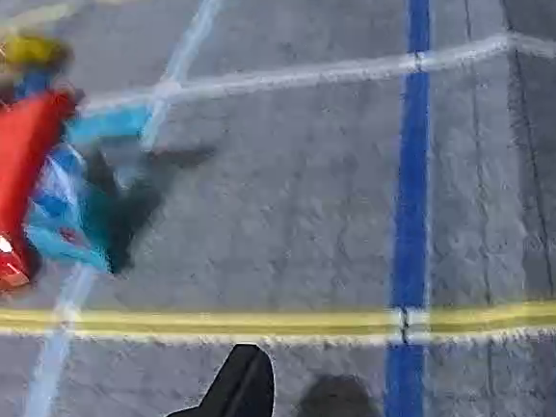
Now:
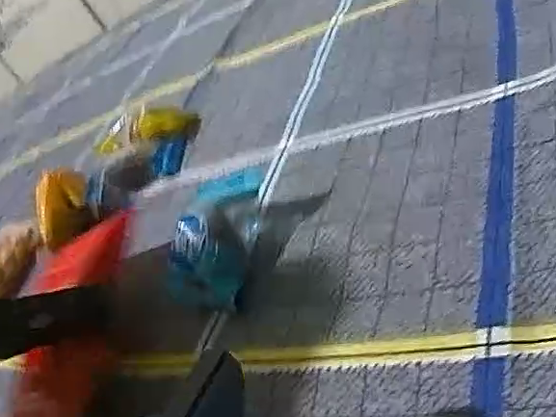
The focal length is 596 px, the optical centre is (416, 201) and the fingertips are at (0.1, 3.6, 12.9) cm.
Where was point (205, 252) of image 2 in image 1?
[77, 197]
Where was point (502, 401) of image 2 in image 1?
[422, 389]
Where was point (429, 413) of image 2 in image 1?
[338, 398]
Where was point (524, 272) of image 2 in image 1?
[442, 253]
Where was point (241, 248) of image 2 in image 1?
[115, 197]
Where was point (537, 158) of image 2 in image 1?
[454, 137]
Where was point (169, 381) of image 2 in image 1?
[25, 341]
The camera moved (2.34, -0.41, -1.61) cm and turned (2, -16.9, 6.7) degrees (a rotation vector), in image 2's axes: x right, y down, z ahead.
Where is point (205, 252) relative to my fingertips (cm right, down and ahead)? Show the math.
Same point in image 1: (77, 197)
Lens distortion: too large to triangulate
Depth ~ 19.9 cm
Right of the camera ~ -7.4 cm
Down from the camera ~ 1.8 cm
Offset = (right, down, depth) - fingertips = (-7.4, 1.8, 19.9) - (0.1, 3.6, 12.9) = (-7.5, -1.8, 7.0) cm
Would the fingertips close on that exact spot? no
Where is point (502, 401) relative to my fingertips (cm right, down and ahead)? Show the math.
Same point in image 1: (422, 389)
Lens distortion: small
With the camera's turn undone = (422, 389) rotated by (-2, 16.9, -6.7) degrees = (630, 410)
Disparity in x = 630 - 502 = 128 px
Pixels from centre = 630 - 416 = 214 px
Depth = (focal length * move right - pixels from centre * move ahead) / disparity = (596 * 2.34 - 214 * (-1.61)) / 128 = (1394.64 - (-344.54)) / 128 = 1739.18 / 128 = 13.6 cm
Right of the camera ~ 2.1 cm
Down from the camera ~ 4.8 cm
Offset = (right, down, depth) - fingertips = (2.1, 4.8, 13.6) - (0.1, 3.6, 12.9) = (2.0, 1.2, 0.7) cm
Would the fingertips close on that exact spot? maybe
